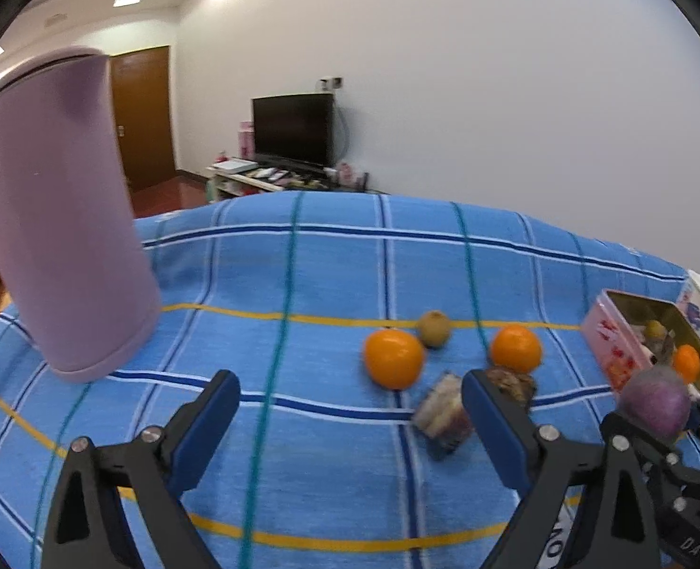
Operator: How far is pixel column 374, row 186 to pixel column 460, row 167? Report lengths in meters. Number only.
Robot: 0.53
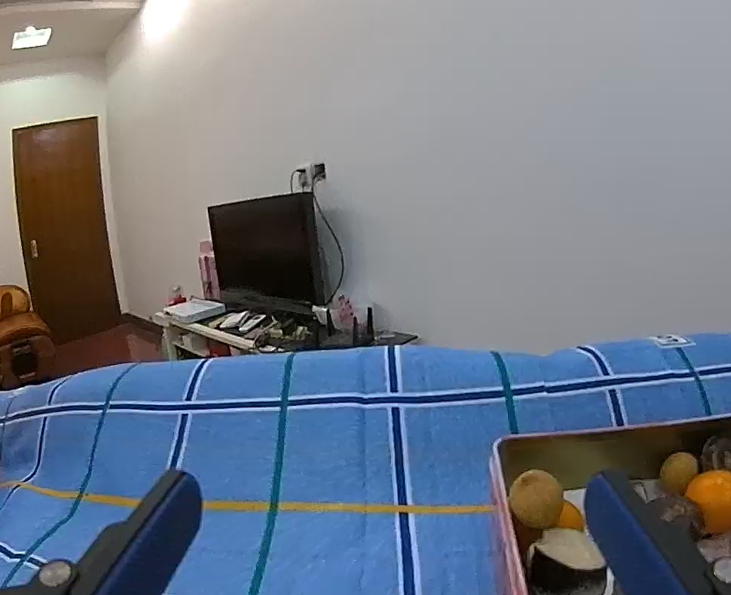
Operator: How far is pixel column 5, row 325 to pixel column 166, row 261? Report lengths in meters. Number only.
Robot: 1.35
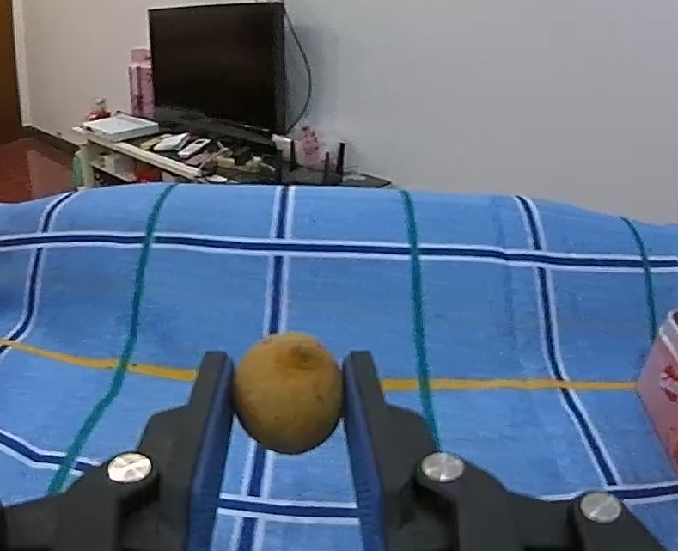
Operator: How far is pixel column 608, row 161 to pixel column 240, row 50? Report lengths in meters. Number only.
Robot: 1.21
